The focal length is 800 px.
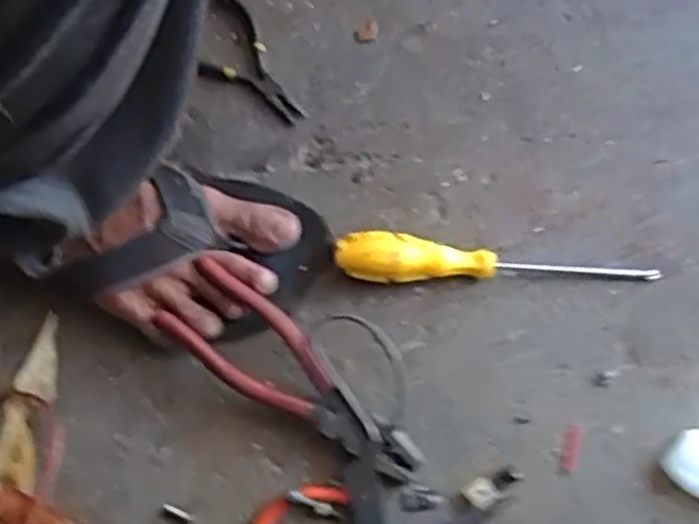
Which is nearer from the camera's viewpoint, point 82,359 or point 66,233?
point 66,233

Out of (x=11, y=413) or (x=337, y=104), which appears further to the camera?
(x=337, y=104)

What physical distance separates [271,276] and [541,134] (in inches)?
8.77

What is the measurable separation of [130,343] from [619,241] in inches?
13.76

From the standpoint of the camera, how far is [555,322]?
551 mm

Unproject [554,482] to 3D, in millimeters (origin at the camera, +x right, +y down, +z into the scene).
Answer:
(135, 145, 522)

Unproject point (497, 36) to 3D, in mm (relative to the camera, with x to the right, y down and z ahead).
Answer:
(112, -171, 603)

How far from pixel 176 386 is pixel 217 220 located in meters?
0.12

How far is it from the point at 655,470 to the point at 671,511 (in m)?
0.03

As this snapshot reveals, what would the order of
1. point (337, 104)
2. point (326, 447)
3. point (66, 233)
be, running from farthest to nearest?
1. point (337, 104)
2. point (326, 447)
3. point (66, 233)

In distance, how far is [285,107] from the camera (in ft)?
1.94

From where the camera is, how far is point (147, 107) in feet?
1.29

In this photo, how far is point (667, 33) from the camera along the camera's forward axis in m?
0.60

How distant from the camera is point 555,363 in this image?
54.2cm

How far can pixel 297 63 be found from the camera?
0.60 meters

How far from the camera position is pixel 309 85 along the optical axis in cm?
59.8

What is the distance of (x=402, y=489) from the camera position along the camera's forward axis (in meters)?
0.52

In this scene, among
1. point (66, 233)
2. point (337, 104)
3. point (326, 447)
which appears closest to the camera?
point (66, 233)

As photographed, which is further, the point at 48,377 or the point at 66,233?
the point at 48,377

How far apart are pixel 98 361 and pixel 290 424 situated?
0.457 ft

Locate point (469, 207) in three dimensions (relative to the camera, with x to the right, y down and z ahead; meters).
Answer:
(0.086, -0.039, 0.571)

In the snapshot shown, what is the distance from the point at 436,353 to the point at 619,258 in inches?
5.64

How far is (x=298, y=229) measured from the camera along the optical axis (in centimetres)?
54.7
